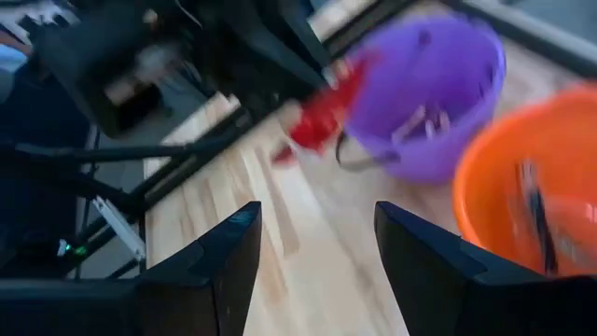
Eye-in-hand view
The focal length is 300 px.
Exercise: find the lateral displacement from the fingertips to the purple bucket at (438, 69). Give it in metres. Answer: Probably 0.171 metres to the right.
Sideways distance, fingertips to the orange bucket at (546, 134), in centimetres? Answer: Around 20.1 centimetres to the right.
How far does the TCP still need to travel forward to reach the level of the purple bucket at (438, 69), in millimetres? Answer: About 311 millimetres along the axis.
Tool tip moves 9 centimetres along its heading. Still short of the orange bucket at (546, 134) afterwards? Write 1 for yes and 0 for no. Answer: 1
